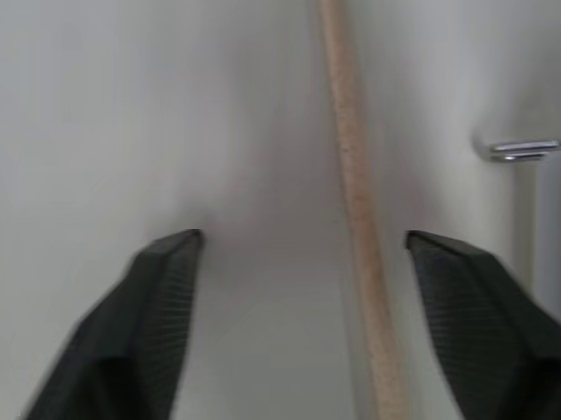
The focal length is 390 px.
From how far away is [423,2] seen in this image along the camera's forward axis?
4.34 inches

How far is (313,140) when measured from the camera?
10.4 centimetres

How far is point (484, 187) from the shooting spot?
10.8cm

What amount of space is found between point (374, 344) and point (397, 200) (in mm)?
38

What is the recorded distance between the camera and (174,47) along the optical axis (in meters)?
0.103

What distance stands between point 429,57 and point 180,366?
103 mm

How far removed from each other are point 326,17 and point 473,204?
0.217ft

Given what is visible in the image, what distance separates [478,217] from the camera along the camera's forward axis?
0.107 m

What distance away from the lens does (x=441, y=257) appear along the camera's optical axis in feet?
0.273

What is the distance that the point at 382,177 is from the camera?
104 millimetres

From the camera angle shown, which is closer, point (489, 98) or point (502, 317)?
point (502, 317)

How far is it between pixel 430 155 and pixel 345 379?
0.064m

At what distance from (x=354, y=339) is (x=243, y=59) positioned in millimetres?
80

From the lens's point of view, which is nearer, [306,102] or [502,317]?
[502,317]

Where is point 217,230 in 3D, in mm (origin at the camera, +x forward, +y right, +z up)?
(101, -17, -5)

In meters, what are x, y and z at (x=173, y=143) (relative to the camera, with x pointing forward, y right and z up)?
(0.101, -0.029, 0.018)

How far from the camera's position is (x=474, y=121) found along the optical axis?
109 mm

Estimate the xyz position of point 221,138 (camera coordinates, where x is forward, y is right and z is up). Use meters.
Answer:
(0.103, -0.016, 0.019)

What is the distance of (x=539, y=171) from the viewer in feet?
0.353
